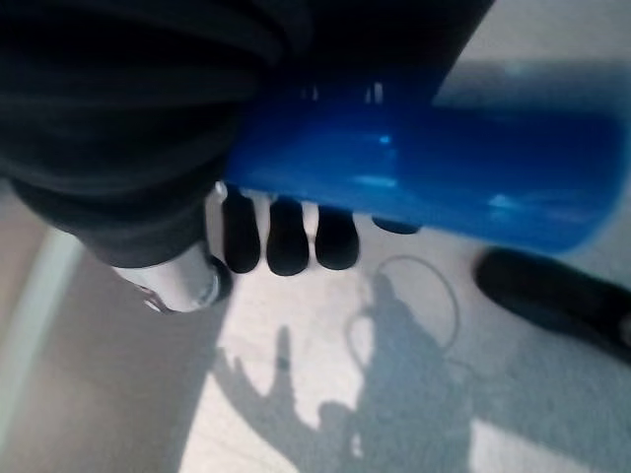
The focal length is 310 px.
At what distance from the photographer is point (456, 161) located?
6.3cm

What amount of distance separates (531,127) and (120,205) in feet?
0.261

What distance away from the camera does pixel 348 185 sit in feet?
0.284

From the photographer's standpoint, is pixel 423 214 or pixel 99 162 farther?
pixel 423 214

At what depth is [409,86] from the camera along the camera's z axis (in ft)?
0.250

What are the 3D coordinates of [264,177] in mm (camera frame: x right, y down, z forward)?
(-11, -22, 93)

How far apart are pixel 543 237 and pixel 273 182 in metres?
0.070

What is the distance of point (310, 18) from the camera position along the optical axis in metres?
0.072

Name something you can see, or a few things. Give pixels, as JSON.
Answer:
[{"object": "blue handle", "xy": [434, 171]}]

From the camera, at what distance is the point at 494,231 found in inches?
2.85

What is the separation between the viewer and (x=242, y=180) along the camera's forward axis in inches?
3.66

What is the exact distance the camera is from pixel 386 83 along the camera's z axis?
0.080 metres

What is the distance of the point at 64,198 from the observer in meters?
0.061

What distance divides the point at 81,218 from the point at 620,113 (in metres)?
0.109

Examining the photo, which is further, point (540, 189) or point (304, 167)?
point (304, 167)

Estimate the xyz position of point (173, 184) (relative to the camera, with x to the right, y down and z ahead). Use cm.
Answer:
(-2.6, -1.4, 6.4)
